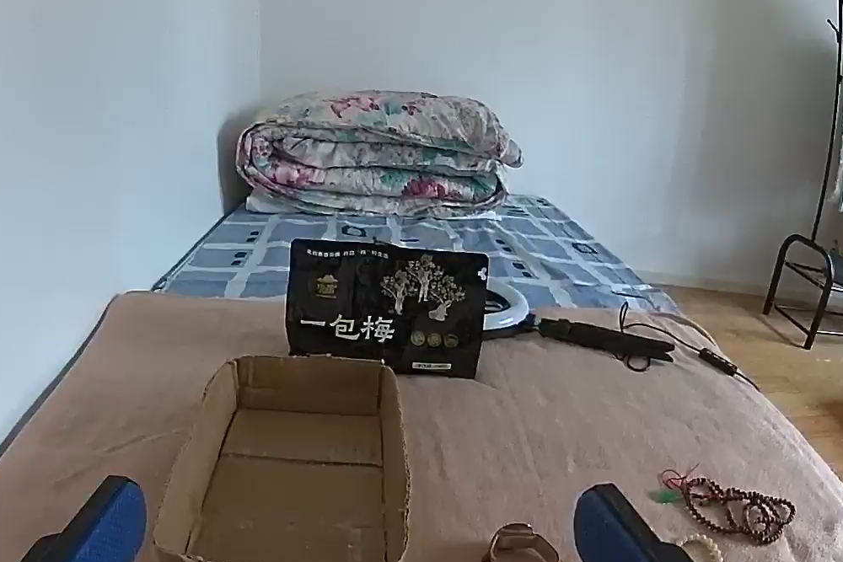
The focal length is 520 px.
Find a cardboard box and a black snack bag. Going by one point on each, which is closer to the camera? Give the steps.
Cardboard box: pixel (284, 510), depth: about 41.8 cm
Black snack bag: pixel (401, 308), depth: about 61.4 cm
Depths: 41.8 < 61.4
Answer: cardboard box
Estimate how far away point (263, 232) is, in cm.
119.8
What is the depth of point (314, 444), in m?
0.498
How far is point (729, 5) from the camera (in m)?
1.355
